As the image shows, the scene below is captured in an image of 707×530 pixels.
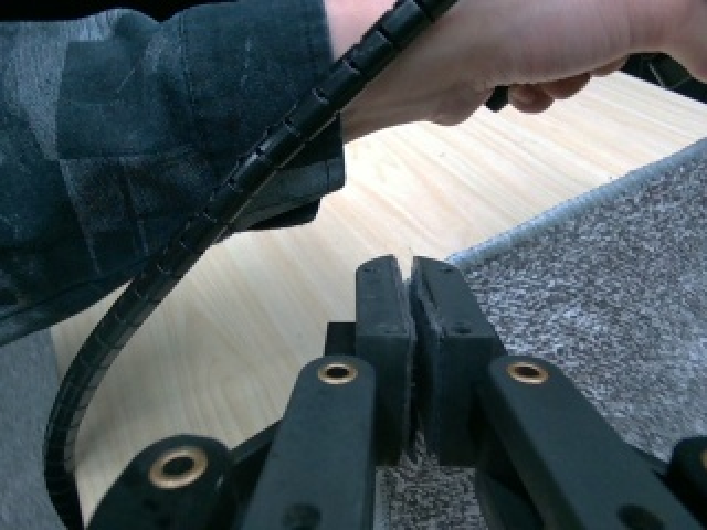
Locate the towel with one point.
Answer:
[668,288]

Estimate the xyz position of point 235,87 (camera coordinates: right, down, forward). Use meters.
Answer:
(-0.036, -0.054, 0.146)

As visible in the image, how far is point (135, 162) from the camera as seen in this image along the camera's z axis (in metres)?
0.150

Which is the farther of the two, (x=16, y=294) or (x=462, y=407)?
(x=16, y=294)

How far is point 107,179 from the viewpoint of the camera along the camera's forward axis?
0.152 meters

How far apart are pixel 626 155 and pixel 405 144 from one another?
0.188 metres

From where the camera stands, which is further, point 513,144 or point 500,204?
point 513,144

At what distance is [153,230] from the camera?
164 millimetres

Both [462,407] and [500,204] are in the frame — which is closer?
[462,407]

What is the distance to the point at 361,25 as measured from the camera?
0.148 meters

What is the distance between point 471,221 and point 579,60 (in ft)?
0.600

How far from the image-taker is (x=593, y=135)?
0.426m

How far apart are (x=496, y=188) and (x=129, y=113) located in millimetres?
280

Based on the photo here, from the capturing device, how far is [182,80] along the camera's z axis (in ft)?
0.470

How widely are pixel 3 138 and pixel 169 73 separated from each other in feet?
0.177

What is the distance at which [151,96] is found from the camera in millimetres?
147

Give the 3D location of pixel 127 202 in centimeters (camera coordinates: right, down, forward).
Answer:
(-7.3, -2.0, 15.7)

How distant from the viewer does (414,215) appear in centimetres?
34.0
